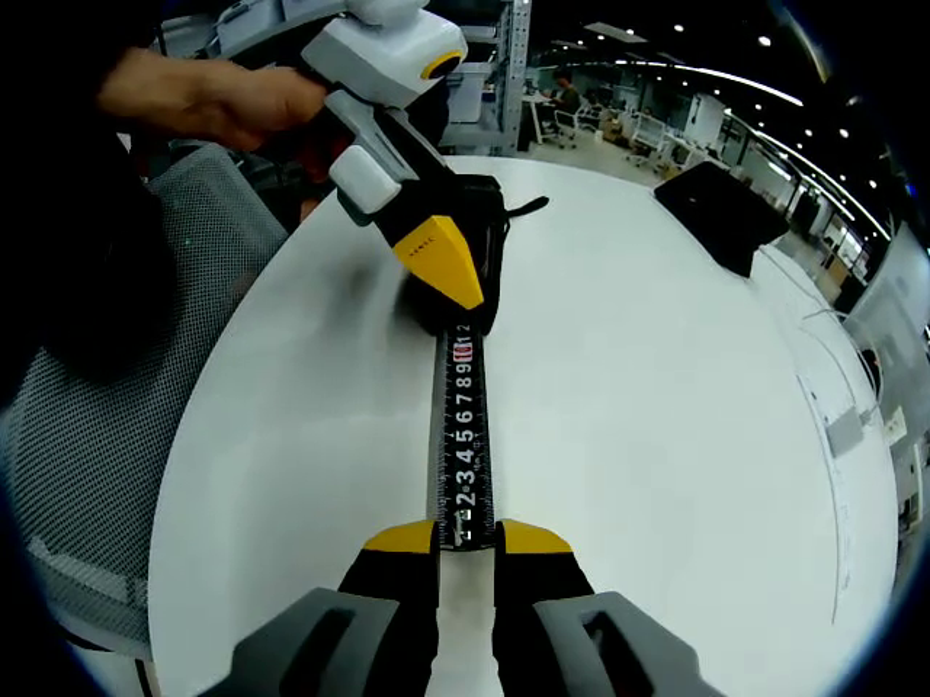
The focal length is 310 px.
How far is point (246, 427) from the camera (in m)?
0.153
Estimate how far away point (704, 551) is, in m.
0.119
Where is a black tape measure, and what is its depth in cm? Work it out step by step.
Pixel: (462, 443)
Endpoints: (435, 438), (488, 437)
Apparent size = sqrt((488 - 435)^2 + (438 - 437)^2) = 53 px
Physical size: about 2.3 cm
Distance from the camera = focal length * physical size / apparent size = 310 * 2.3 / 53 = 13.5 cm
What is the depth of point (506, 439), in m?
0.160
